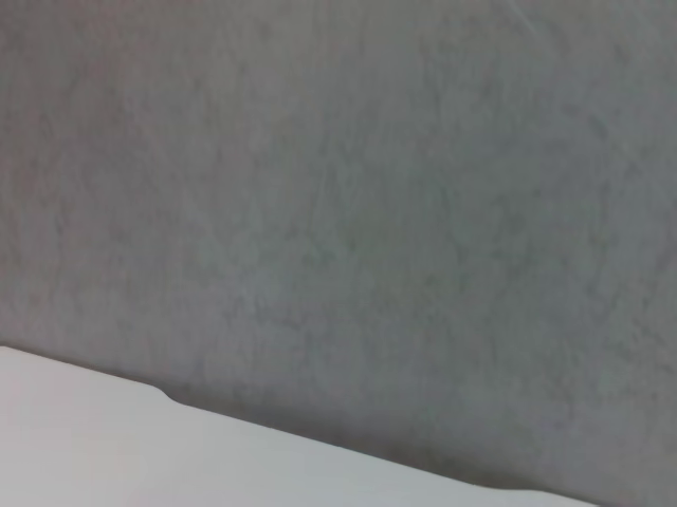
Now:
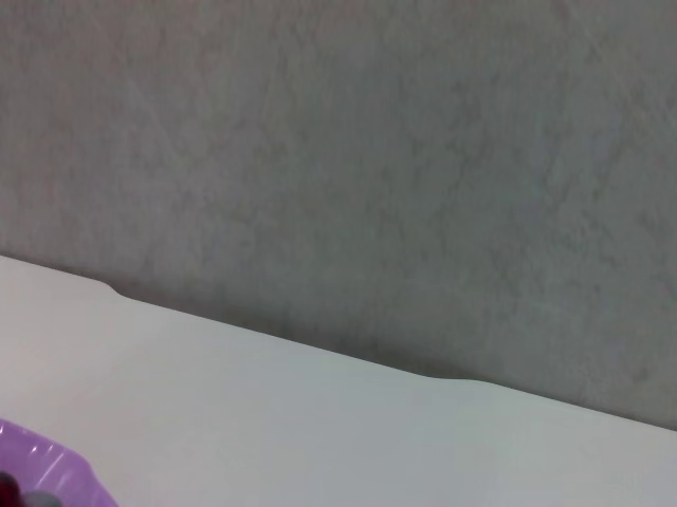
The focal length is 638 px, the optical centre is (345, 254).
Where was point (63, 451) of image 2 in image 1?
out of view
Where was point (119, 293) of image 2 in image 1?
[171, 398]
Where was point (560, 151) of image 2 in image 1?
[606, 260]
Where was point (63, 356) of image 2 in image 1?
[121, 470]
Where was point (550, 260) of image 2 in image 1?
[603, 367]
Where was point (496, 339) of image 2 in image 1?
[552, 447]
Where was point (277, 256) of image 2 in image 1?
[326, 361]
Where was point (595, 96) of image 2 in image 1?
[637, 208]
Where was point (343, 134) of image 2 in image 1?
[389, 244]
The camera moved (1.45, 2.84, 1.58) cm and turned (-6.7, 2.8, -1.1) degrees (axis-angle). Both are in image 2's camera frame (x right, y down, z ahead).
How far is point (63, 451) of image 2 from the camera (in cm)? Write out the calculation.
Match in image 1: out of view, so can't triangulate
Depth: about 30.0 cm
